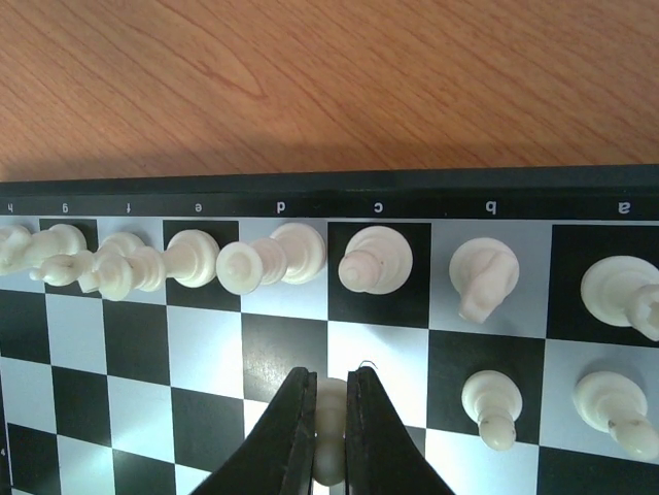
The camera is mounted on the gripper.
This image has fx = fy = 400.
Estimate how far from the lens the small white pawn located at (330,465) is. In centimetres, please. 8.1 cm from the camera.
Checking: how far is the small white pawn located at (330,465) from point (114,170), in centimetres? 15.0 cm or so.
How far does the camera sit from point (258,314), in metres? Depth: 0.137 m.
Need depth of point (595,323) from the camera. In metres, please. I'd say 0.106 m.
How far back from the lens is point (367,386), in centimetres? Roughly 7.8 cm.
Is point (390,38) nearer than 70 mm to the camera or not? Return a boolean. false
